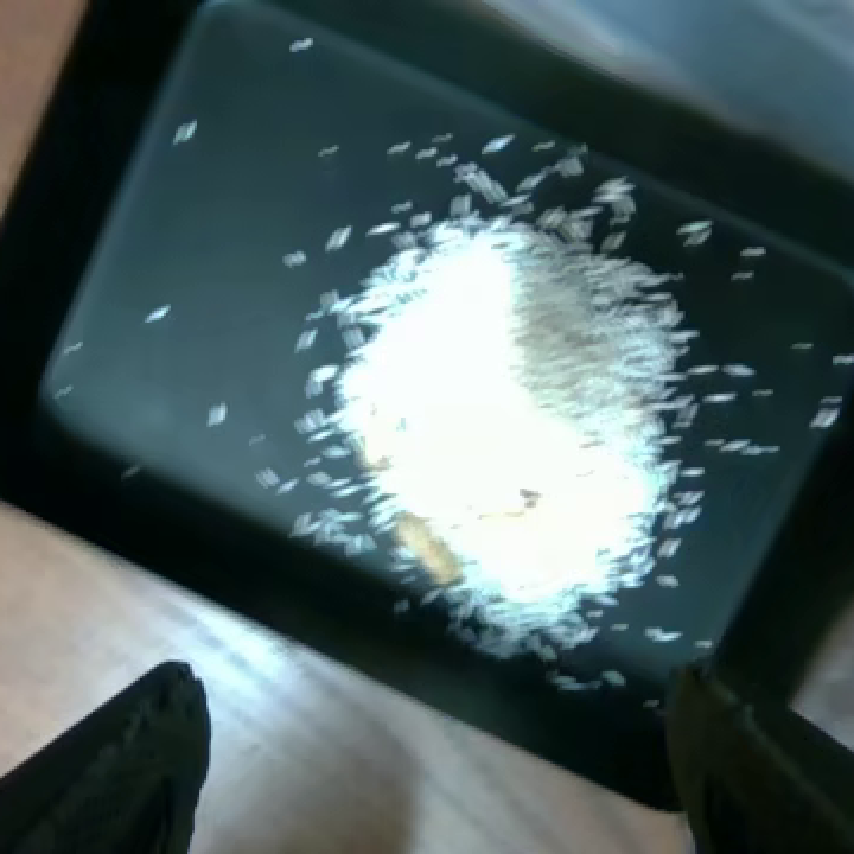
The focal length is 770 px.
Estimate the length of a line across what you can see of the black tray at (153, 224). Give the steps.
Real size ≈ 18.7 cm
Opposite edges: (316, 645), (583, 69)
Apparent size = √((583 - 316)² + (645 - 69)²) = 635 px
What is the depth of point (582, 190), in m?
0.251
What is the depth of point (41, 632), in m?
0.278
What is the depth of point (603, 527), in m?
0.258
